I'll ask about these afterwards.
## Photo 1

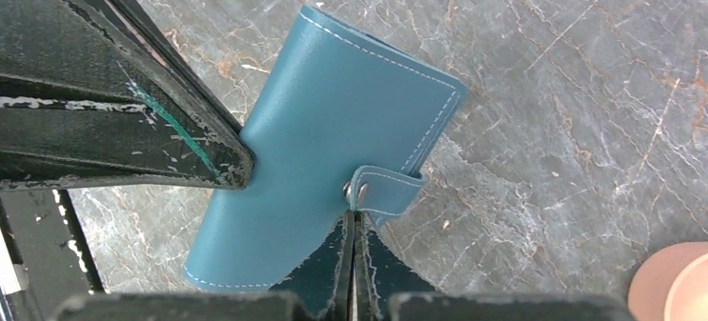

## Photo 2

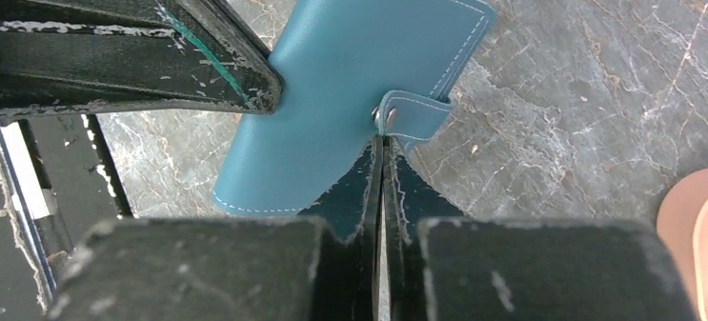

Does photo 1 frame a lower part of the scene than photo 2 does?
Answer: No.
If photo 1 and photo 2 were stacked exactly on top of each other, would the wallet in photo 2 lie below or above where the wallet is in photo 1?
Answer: Above.
